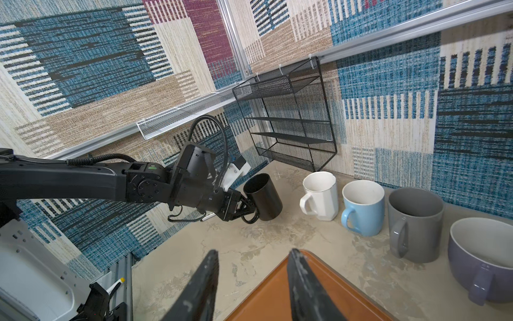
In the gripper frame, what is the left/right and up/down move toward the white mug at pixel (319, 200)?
right: 17.3 centimetres / down: 20.9 centimetres
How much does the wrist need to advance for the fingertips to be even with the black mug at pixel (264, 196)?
roughly 31.7 centimetres
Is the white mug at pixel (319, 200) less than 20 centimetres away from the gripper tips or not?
nope
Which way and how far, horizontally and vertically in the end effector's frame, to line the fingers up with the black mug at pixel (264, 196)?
right: 3.2 centimetres / down: 20.7 centimetres
